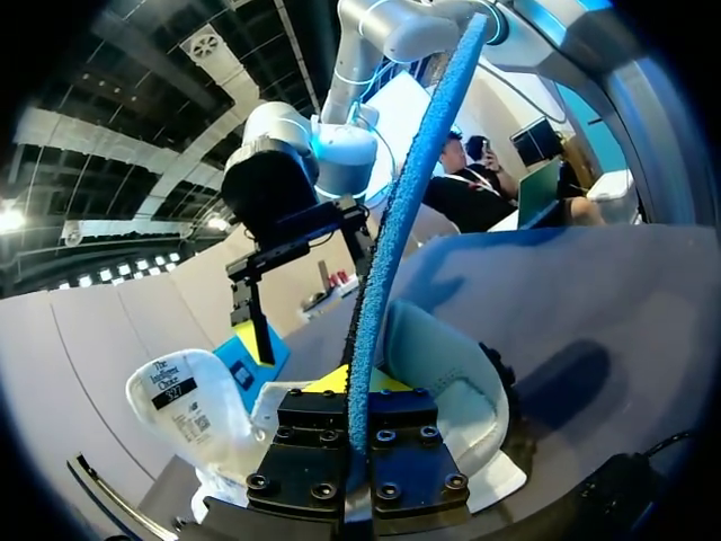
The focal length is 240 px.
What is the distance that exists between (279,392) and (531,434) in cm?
16.2

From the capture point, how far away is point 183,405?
106 mm

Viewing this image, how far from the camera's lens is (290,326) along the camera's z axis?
251.0 centimetres

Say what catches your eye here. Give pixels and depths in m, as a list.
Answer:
- insole [394, 225]: 0.058 m

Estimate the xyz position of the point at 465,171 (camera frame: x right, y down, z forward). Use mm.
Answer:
(657, -636, 1254)

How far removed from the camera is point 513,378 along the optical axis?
0.489 ft

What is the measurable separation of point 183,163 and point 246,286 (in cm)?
529.4

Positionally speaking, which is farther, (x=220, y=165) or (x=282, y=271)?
(x=220, y=165)

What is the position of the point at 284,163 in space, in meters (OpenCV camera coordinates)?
(-0.054, -0.082, 0.155)

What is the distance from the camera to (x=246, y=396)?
0.384 m

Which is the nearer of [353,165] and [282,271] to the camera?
[353,165]

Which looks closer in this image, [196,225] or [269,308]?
[269,308]

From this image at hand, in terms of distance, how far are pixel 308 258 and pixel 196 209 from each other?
5.220 meters

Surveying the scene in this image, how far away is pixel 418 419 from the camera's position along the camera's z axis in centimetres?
7.3

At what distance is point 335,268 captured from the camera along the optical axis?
2.366m

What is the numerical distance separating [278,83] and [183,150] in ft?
7.476

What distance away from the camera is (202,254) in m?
2.259

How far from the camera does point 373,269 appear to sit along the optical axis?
0.062m
